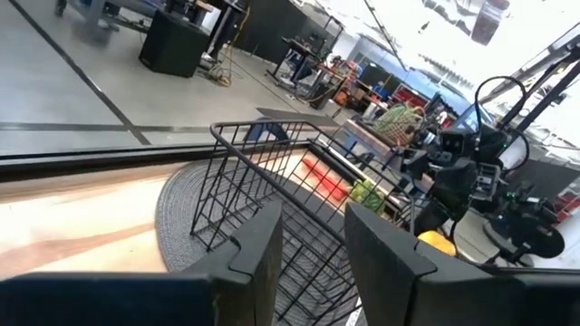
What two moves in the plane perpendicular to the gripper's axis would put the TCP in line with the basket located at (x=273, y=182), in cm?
2.6cm to the left / 3.9cm down
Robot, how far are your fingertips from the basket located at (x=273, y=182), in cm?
Approx. 13.3cm
